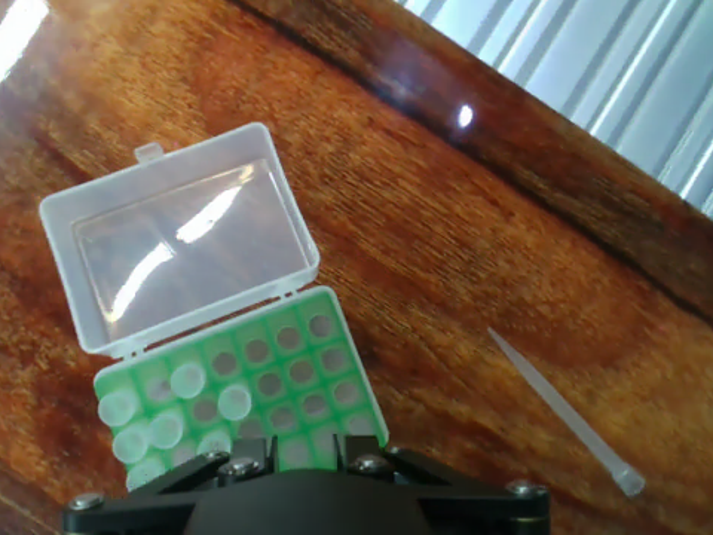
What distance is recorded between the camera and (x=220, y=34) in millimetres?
446

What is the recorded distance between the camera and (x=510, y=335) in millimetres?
453

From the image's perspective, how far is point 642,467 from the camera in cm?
45.6

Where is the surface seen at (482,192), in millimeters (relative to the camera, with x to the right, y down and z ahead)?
(84, -50, 456)

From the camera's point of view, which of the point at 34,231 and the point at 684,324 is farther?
the point at 684,324

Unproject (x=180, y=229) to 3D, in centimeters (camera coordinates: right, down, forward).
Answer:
(-11.4, -2.5, 42.9)

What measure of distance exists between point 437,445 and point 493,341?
78 mm

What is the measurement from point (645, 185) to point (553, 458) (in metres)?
0.19

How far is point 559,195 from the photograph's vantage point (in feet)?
1.51

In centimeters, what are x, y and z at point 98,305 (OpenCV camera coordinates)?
(-16.4, 2.4, 42.1)

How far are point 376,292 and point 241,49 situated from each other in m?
0.19

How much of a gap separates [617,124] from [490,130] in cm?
8.6

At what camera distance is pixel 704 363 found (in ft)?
1.52

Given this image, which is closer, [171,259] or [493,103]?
[171,259]

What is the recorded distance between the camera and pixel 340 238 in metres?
0.45

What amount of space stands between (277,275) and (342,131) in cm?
10.7

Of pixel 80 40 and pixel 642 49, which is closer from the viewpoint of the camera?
pixel 80 40

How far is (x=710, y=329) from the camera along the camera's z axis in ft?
1.52

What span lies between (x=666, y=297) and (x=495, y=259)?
116 millimetres

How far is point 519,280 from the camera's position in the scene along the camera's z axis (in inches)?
17.92

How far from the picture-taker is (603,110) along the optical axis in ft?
1.53
